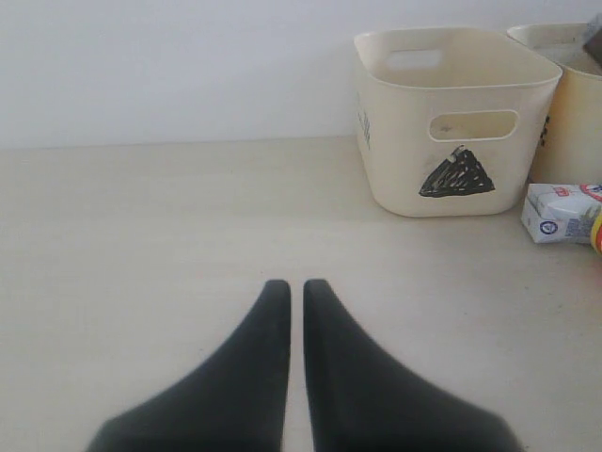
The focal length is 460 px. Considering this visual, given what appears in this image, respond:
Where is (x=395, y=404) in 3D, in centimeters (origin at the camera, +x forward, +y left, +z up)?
(6.1, -1.3, -2.6)

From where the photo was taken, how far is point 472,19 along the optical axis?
59.7 centimetres

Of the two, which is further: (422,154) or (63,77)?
(63,77)

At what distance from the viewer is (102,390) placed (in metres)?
0.32

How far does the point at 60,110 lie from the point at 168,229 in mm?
294

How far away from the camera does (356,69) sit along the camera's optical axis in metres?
0.52

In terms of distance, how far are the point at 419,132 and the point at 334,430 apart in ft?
1.29

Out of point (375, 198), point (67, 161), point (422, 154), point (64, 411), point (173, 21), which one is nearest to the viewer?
point (64, 411)

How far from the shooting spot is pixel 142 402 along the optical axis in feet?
1.03

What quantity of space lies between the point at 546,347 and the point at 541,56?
28.6 cm

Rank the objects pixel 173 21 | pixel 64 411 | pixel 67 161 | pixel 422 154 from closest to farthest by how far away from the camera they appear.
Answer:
pixel 64 411
pixel 422 154
pixel 173 21
pixel 67 161

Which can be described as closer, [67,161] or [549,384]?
[549,384]

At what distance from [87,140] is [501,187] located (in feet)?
1.82

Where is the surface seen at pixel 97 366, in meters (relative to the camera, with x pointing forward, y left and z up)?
(0.339, 0.146, -0.117)

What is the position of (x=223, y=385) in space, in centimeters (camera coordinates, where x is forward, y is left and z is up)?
(6.7, 1.1, -2.6)

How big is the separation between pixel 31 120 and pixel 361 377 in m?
0.71

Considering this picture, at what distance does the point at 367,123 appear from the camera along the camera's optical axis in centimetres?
49.6

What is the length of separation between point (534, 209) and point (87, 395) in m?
0.40

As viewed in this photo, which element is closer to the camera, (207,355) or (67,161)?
(207,355)

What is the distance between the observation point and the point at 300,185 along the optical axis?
1.830 ft

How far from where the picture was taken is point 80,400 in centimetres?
31.5

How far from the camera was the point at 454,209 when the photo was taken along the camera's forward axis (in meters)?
0.47

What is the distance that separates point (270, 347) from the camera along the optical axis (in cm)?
8.1
